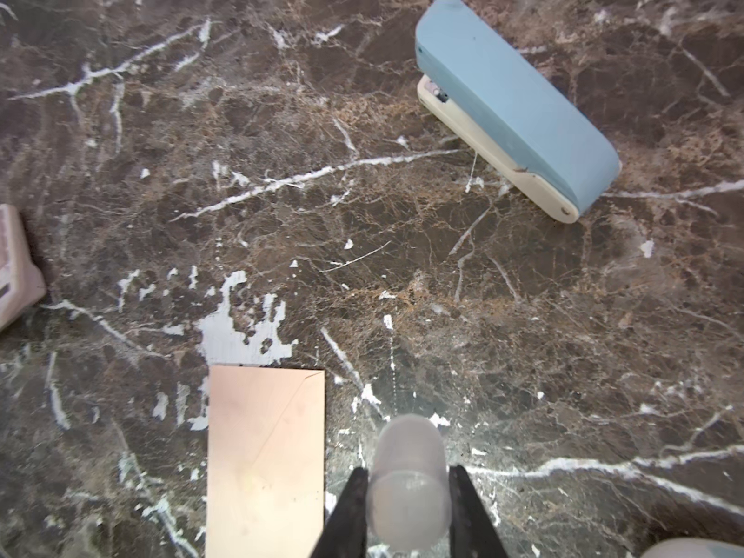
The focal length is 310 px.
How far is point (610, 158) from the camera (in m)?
0.18
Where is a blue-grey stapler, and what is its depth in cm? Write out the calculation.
Location: (484, 89)
Endpoints: (416, 29), (600, 194)
Size in the image = √((600 - 416)² + (194 - 29)²) = 247 px
Physical size ≈ 14.3 cm
Distance from the camera = focal length · physical size / size in the image = 310 · 14.3 / 247 = 17.9 cm
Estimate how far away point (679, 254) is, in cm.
20.8
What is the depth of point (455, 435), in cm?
23.3
